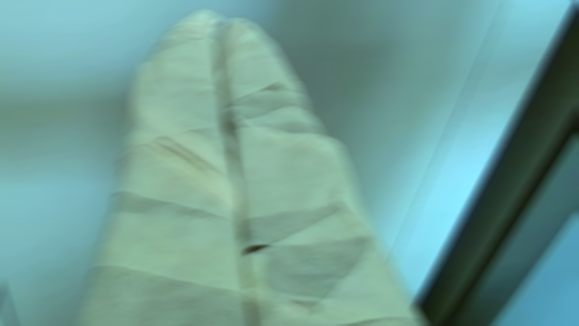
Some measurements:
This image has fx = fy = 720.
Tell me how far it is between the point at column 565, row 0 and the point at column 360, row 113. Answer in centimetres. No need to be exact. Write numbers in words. Nineteen centimetres.
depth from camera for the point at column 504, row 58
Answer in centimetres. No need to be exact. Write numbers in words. Sixty-seven centimetres.
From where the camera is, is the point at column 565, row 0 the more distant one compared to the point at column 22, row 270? No.
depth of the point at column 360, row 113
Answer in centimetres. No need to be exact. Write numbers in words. Sixty-seven centimetres.
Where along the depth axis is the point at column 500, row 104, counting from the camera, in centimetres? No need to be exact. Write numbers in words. Seventy-two centimetres.
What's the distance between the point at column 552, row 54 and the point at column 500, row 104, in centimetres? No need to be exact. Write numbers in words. Seven centimetres.
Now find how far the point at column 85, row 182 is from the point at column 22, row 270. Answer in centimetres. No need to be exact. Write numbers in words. Sixteen centimetres.
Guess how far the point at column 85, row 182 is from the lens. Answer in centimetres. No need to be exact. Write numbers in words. Sixty-four centimetres.
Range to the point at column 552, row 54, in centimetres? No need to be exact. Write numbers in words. Seventy-three centimetres.
